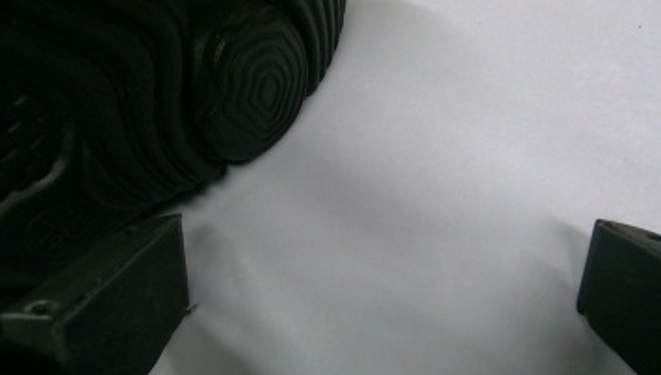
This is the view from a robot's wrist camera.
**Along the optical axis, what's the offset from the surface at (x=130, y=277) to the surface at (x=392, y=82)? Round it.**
about 7 cm

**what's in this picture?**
a dark, ridged object that looks like a shoe sole sits at the upper left on a pale surface, with the gripper's two dark fingers at the lower left and right.

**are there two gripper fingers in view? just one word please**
yes

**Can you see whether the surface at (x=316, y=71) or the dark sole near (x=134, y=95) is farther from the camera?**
the surface at (x=316, y=71)

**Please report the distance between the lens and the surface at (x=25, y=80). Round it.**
about 6 cm

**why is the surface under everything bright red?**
the surface isn't red, it's a pale white or grey.

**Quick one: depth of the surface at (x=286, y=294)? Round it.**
about 10 cm

